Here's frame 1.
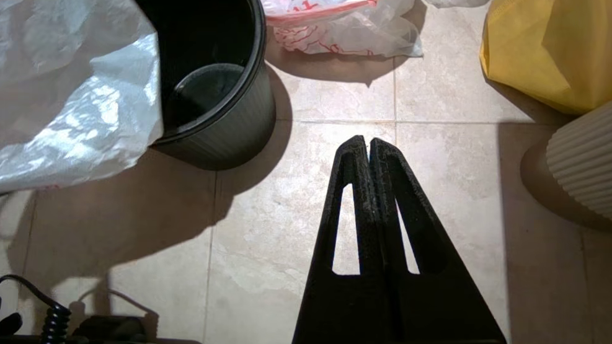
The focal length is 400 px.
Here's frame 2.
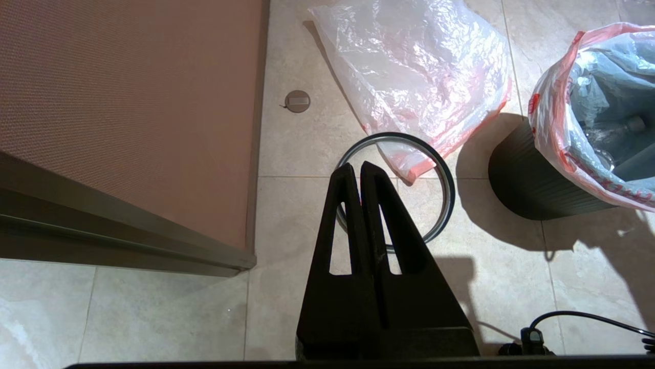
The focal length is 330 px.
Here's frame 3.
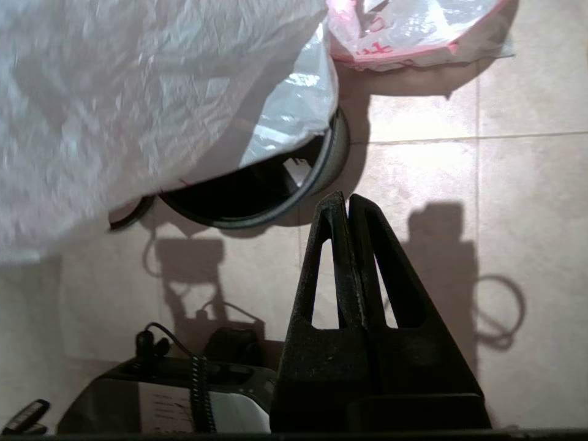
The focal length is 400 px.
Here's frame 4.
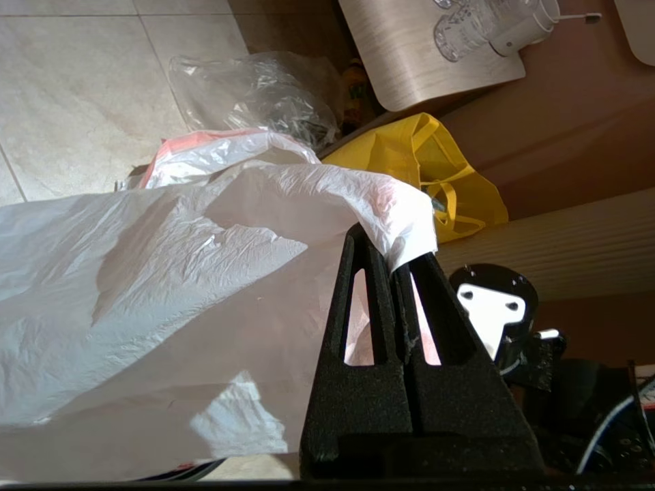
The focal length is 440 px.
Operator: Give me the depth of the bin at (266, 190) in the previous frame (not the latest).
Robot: 69.1 centimeters
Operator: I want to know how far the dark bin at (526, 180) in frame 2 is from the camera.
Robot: 60.6 centimeters
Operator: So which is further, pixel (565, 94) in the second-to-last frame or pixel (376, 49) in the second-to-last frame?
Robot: pixel (565, 94) in the second-to-last frame
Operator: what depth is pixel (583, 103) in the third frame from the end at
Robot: 57.3 centimeters
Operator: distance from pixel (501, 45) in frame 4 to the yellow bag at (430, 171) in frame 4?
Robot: 25.8 centimeters
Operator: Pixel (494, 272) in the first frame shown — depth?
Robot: 62.9 centimeters
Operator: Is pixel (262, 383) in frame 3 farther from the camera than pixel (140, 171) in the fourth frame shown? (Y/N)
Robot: N
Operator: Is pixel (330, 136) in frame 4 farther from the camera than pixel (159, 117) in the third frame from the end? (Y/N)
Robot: Y
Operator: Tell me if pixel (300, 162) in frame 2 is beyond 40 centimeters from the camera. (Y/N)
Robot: Y
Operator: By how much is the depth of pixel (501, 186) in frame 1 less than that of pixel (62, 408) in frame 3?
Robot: 29.1 centimeters
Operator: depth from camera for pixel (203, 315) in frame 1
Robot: 65.6 centimeters
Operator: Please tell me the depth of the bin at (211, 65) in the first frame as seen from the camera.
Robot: 72.4 centimeters
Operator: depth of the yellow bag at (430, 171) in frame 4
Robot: 79.5 centimeters
